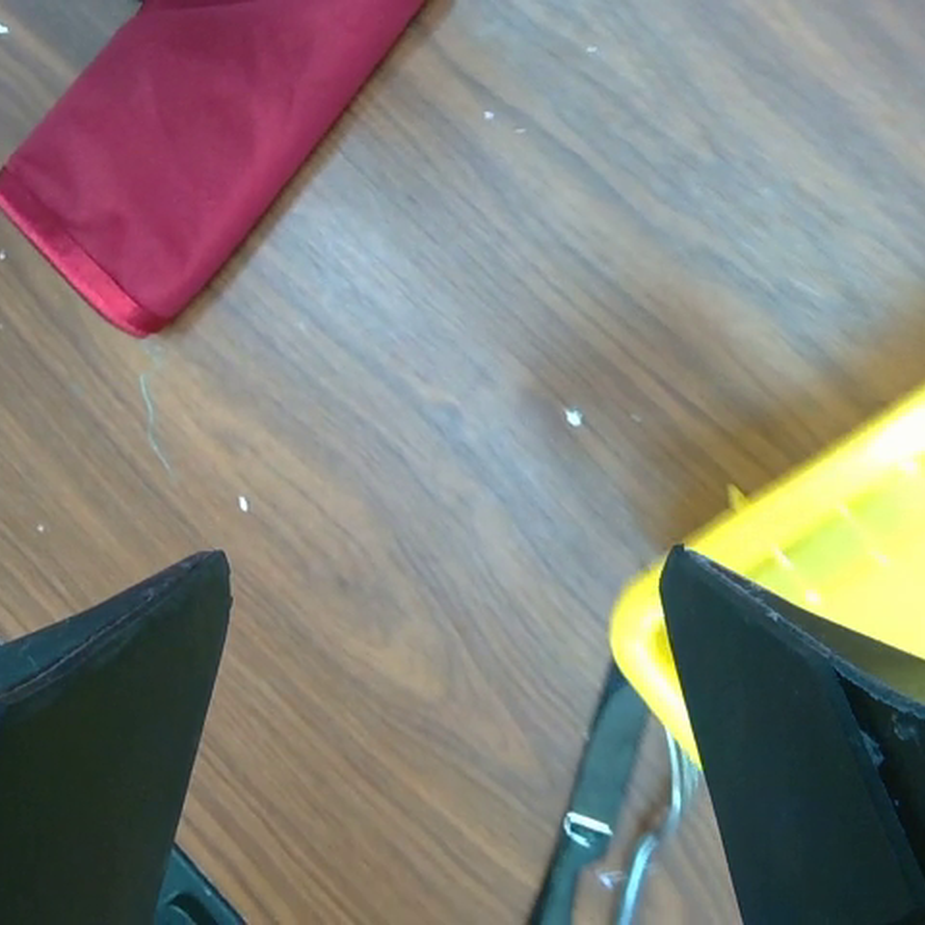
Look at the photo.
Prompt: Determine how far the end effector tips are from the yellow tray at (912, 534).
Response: about 0.173 meters

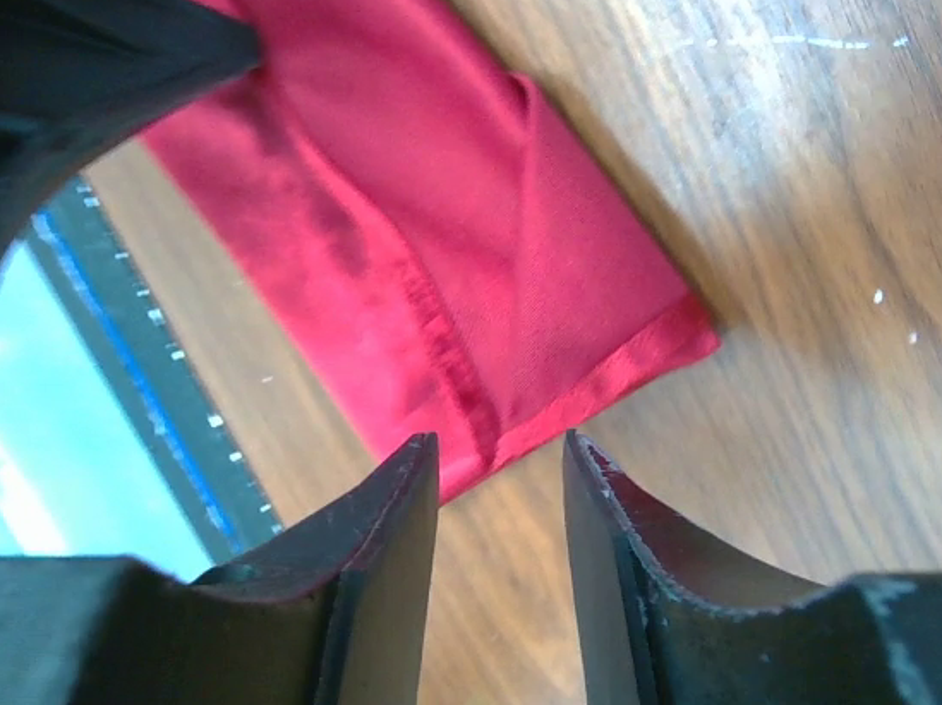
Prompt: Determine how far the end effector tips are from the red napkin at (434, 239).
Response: about 0.092 meters

